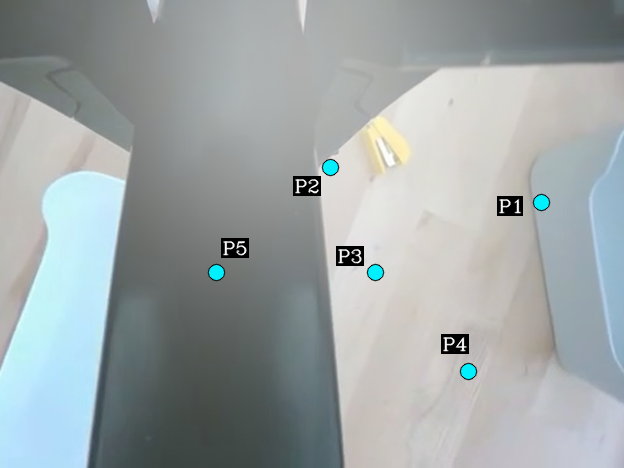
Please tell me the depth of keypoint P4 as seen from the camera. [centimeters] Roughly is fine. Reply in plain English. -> The camera sees keypoint P4 at a depth of 33 cm.
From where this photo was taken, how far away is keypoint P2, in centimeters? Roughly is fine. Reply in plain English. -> From where the picture was taken, keypoint P2 is about 30 cm away.
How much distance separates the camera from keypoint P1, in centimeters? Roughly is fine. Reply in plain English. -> The camera is separated from keypoint P1 by 32 cm.
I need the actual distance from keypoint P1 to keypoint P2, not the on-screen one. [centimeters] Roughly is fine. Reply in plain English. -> Keypoint P1 and keypoint P2 sit about 16 cm from each other.
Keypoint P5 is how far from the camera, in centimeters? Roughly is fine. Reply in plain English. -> Looking through the camera, keypoint P5 is about 6 cm away.
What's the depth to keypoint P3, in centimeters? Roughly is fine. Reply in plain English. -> Keypoint P3 appears at a camera distance of 31 cm.
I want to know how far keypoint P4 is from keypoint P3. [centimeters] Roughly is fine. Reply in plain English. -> Taking depth into account, keypoint P4 and keypoint P3 are 11 cm apart.
